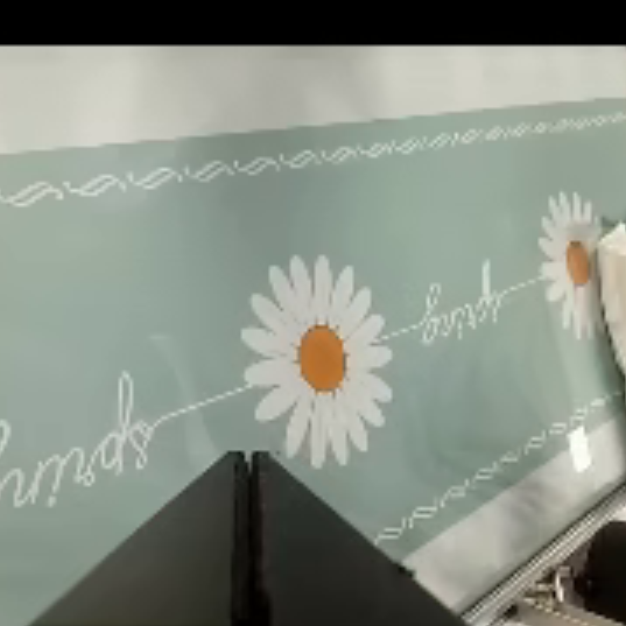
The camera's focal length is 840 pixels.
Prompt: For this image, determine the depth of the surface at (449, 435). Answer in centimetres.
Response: 55.6 centimetres or so.

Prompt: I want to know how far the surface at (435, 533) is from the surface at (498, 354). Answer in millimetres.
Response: Somewhere around 145 millimetres.

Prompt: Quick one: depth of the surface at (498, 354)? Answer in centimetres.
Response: Its depth is about 60.9 centimetres.

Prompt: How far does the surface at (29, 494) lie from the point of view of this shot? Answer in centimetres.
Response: 34.6 centimetres.

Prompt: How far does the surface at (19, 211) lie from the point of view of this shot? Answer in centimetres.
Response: It's 36.1 centimetres away.

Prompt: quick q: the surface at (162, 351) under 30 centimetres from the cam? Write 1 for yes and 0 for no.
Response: 0

